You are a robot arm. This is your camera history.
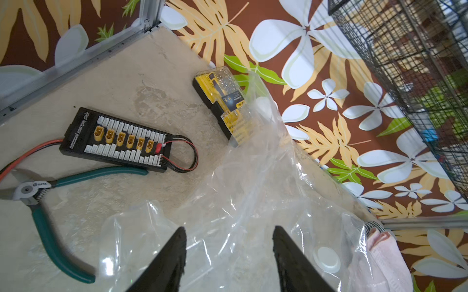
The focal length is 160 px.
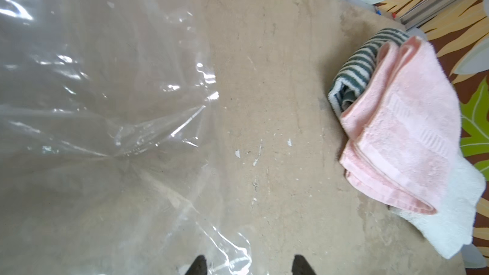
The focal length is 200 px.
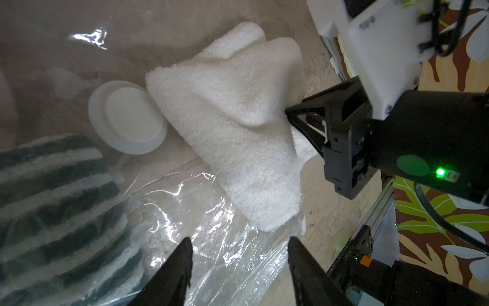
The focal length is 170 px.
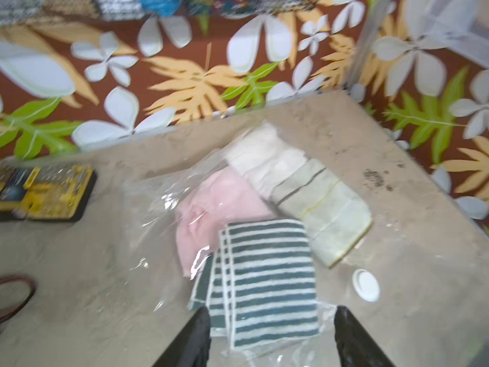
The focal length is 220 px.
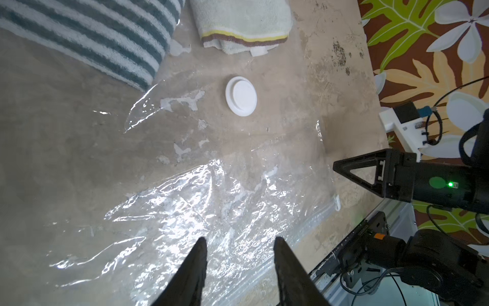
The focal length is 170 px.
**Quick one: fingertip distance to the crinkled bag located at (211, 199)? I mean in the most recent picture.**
The crinkled bag located at (211, 199) is 14.1 centimetres away.

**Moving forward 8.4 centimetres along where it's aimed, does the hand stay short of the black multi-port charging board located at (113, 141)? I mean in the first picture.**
yes

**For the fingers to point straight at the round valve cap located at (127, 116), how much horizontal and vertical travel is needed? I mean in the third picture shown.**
About 8.3 centimetres to the left and 5.3 centimetres up.

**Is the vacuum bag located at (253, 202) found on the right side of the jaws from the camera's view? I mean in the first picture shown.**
yes

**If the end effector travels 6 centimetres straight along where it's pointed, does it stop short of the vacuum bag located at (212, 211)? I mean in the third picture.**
yes

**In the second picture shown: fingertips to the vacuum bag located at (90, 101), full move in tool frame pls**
12.6 centimetres to the left, 5.1 centimetres up and 9.5 centimetres forward in the gripper frame.

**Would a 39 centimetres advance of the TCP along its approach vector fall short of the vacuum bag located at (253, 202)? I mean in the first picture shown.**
no

